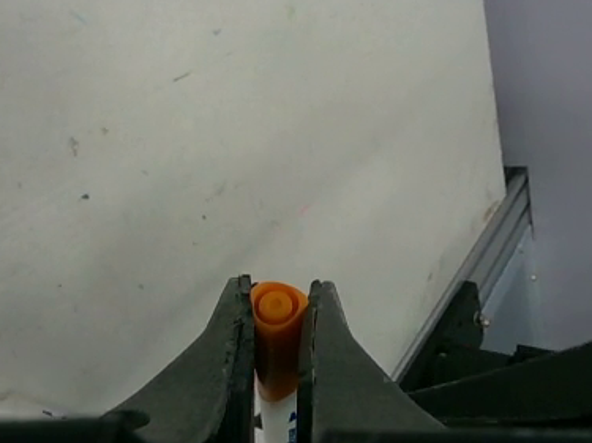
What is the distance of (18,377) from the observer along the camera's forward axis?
9.01 inches

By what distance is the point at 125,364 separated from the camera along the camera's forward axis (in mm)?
268

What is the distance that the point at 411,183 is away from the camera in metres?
0.48

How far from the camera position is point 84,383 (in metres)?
0.25

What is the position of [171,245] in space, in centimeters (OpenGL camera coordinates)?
(-5.6, -1.0, -28.2)

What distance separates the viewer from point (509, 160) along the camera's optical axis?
698 mm

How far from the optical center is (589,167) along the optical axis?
0.65 metres

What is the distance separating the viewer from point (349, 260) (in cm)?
41.0

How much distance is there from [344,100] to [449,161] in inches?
7.08

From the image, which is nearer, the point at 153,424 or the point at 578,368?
the point at 153,424

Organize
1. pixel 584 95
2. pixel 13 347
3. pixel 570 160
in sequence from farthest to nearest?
pixel 570 160, pixel 584 95, pixel 13 347

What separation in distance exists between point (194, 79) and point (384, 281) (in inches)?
9.00

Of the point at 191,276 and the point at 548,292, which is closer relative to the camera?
the point at 191,276

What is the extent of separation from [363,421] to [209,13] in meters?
0.25

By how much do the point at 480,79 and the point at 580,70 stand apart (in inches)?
4.48

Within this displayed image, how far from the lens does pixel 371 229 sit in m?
0.43

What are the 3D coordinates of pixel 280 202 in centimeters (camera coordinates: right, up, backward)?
(-0.8, 1.1, -34.5)

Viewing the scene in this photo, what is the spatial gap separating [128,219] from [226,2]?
0.12 m

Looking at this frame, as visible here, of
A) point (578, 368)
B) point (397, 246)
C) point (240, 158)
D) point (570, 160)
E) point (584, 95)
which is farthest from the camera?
point (570, 160)

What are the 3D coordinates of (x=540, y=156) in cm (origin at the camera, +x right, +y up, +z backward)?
(27.6, 7.3, -67.6)

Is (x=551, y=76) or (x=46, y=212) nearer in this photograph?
(x=46, y=212)

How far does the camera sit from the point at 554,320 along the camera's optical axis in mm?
777

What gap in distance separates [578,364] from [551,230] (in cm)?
60.9
